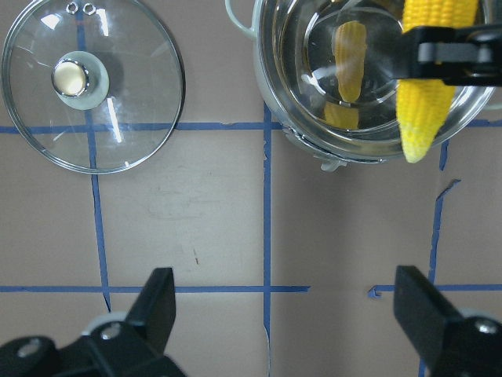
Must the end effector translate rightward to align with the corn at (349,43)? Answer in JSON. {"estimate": true}
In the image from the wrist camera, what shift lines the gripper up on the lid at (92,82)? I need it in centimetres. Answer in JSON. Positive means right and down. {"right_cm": -21.4, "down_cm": -10.3}
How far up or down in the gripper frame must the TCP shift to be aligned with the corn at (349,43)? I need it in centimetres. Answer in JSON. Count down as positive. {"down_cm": -14.8}
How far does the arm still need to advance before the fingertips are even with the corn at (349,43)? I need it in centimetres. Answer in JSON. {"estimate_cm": 31.3}
